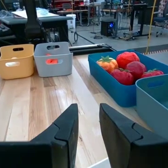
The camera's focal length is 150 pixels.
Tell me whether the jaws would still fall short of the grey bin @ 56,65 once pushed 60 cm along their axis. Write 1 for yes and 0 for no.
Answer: 0
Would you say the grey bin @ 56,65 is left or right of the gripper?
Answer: Left
